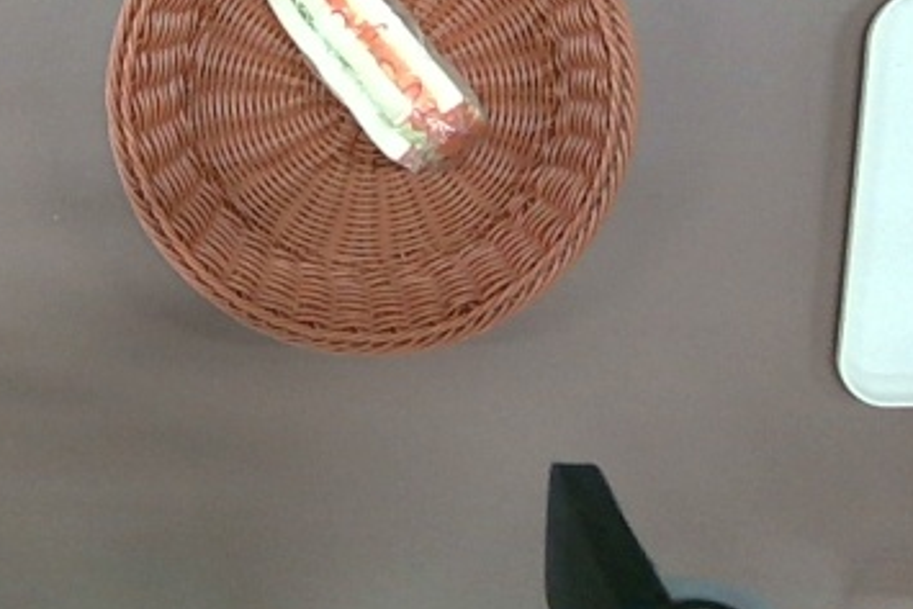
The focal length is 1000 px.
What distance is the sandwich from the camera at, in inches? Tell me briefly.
That's 20 inches.

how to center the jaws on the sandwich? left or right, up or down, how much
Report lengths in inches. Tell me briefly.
The move is 1 inch right and 2 inches up.

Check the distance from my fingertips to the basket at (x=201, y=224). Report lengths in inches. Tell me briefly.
17 inches from the fingertips.

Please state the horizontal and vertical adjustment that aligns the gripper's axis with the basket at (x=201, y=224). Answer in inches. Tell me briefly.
The gripper should go 3 inches left and 2 inches down.

